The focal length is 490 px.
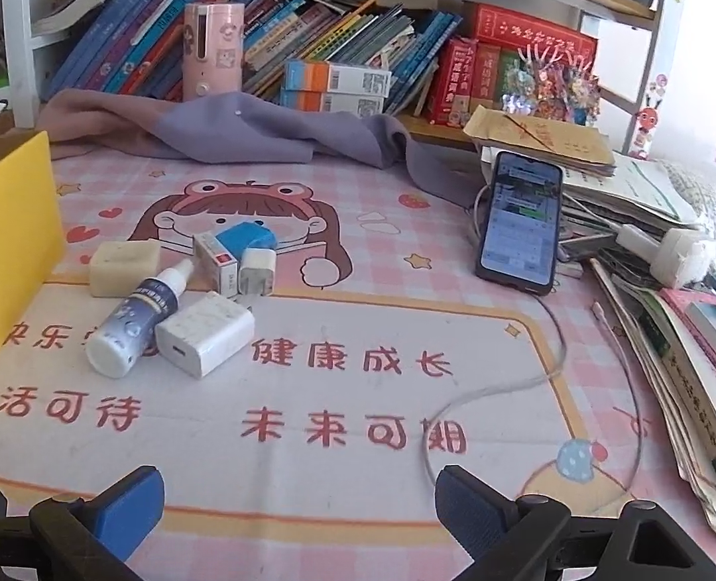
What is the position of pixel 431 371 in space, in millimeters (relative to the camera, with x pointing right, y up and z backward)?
(51, -55, -338)

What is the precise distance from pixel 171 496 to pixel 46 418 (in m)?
0.099

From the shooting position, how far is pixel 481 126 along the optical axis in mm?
573

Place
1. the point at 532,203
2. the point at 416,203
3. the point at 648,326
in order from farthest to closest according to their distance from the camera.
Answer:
the point at 416,203, the point at 532,203, the point at 648,326

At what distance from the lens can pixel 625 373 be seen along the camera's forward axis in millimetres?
373

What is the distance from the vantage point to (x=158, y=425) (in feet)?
0.860

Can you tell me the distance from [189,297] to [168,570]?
21.7 centimetres

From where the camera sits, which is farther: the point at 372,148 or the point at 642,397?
the point at 372,148

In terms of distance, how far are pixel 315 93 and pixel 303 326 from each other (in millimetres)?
431

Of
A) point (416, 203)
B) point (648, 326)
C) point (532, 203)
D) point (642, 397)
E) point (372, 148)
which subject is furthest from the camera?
point (372, 148)

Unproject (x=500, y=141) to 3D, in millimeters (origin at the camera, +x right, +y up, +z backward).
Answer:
(166, 173, -537)

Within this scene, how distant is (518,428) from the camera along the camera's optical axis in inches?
12.02

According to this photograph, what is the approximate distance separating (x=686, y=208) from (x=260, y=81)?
24.33 inches

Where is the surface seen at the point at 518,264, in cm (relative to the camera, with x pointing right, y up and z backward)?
(15.0, 2.7, -44.9)

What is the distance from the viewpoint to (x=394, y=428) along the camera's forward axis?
0.955 feet

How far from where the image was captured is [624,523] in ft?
0.243

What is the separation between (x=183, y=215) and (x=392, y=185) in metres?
0.258

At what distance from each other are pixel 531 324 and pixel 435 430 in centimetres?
16.2

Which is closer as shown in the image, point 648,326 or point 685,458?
point 685,458

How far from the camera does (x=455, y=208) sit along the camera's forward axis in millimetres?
580

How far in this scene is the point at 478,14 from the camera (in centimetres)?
67.2

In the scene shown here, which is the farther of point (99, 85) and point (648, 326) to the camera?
point (99, 85)

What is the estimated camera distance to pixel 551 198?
48.3 cm
